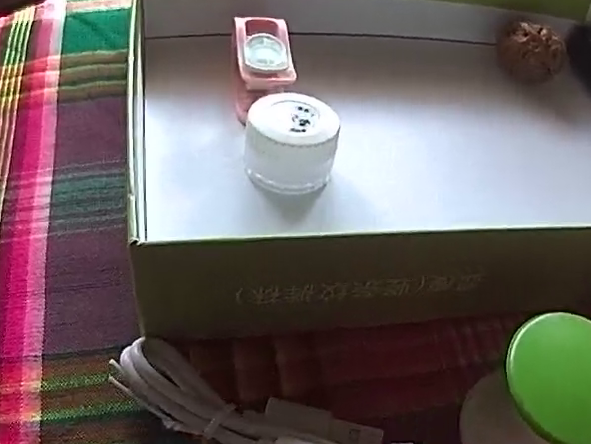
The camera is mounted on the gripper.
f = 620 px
(1) Suppose the white jar stays put and the green-capped mushroom toy gets nudged toward it. Seen from the camera, does the green-capped mushroom toy slide right or left?
Solution: left
(2) If a printed copy of the photo were rotated by 180 degrees twice, where would the walnut be, left or right?
Solution: right
(3) From the camera's view, the space between the white jar and the green-capped mushroom toy lies on which side of the white jar, left or right?
Solution: right
(4) If the image were mistakenly rotated a full 360 degrees, which side of centre would the green-sided cardboard tray @ (429, 280) land on, left or right?
Solution: right
